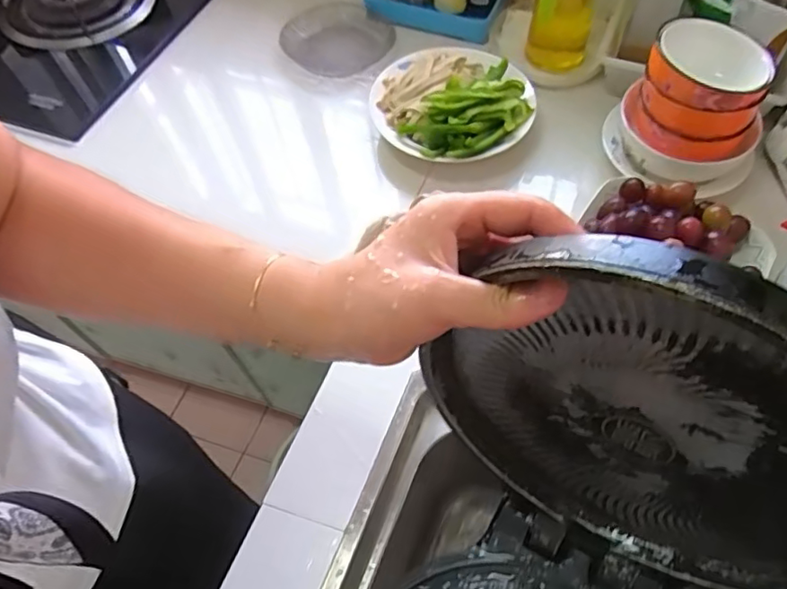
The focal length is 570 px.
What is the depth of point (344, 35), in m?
0.774
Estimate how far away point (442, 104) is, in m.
0.660
